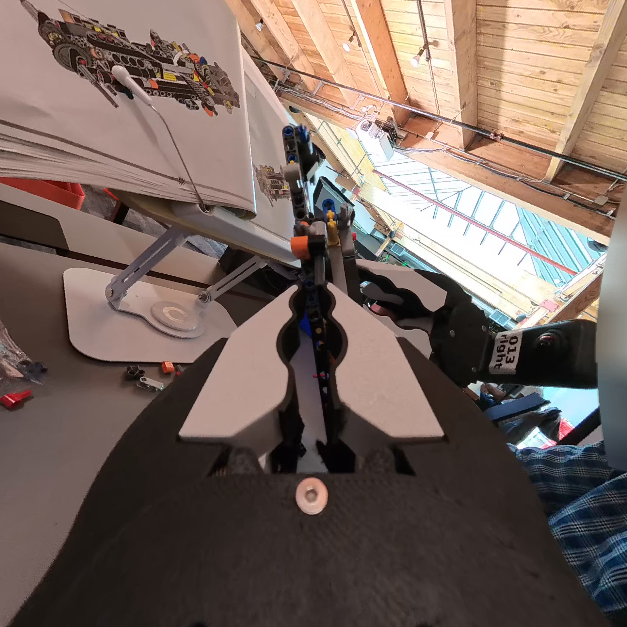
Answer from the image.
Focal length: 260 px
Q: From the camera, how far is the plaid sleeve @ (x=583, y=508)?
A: The plaid sleeve @ (x=583, y=508) sits about 281 mm away.
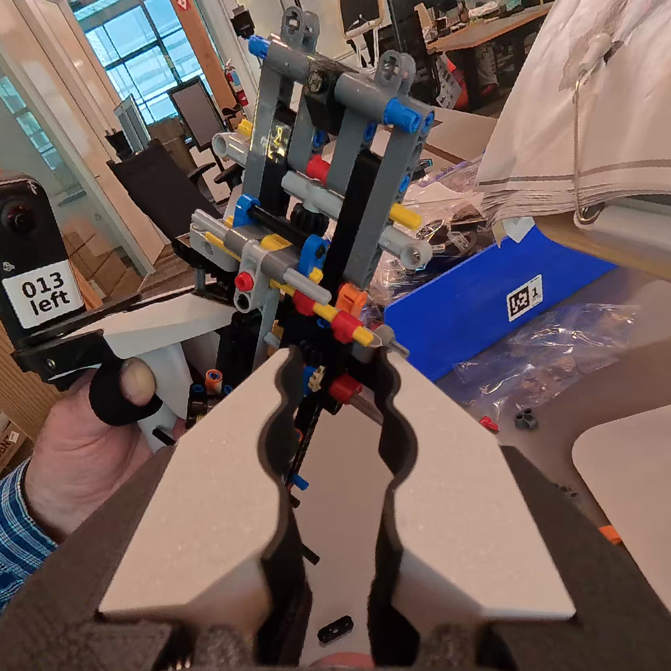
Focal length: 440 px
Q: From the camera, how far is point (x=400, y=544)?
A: Point (x=400, y=544) sits about 68 mm away.
